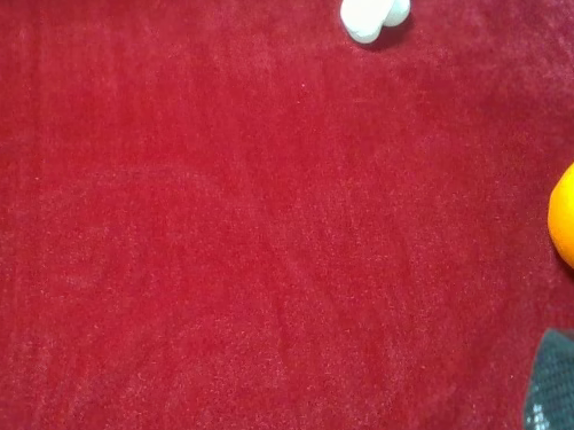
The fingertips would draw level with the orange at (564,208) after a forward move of 0.252 m.
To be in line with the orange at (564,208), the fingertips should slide 0.186 m right.
